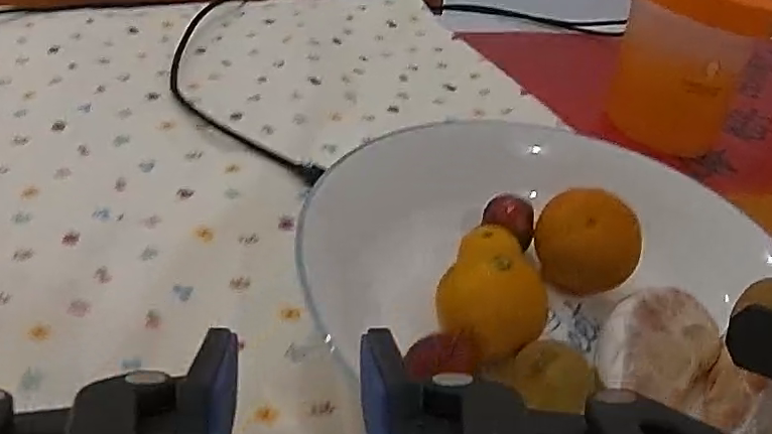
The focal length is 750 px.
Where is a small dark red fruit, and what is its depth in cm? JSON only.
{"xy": [509, 211], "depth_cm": 28.8}
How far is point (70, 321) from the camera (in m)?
0.244
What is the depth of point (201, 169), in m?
0.333
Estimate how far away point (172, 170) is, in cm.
33.1
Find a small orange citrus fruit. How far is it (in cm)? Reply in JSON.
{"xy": [588, 235], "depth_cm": 26.8}
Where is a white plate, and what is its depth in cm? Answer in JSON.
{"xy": [386, 217], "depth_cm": 28.3}
